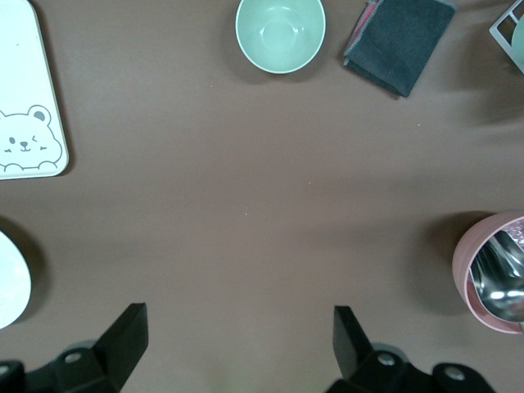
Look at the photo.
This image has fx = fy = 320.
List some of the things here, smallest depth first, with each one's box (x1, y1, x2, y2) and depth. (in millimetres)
dark folded cloth: [344, 0, 456, 97]; 460 mm
mint green bowl: [236, 0, 326, 74]; 470 mm
pink cup: [453, 210, 524, 334]; 498 mm
white bear tray: [0, 0, 68, 180]; 508 mm
metal ladle: [471, 231, 524, 332]; 519 mm
white round plate: [0, 232, 31, 329]; 556 mm

